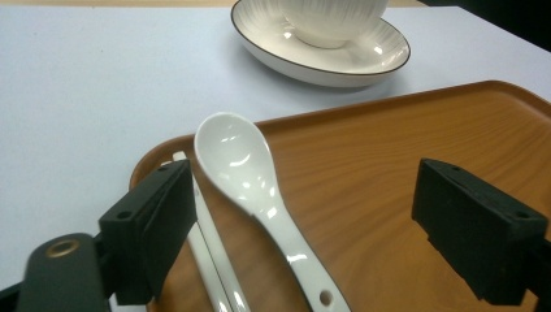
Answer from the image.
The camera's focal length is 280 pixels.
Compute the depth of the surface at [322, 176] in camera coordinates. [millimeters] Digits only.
180

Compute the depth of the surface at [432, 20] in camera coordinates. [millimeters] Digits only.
443

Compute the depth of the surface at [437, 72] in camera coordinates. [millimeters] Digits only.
321

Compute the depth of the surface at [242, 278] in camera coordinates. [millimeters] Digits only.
130

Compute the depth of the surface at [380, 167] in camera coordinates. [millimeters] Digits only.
194

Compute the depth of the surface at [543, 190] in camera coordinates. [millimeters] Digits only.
205

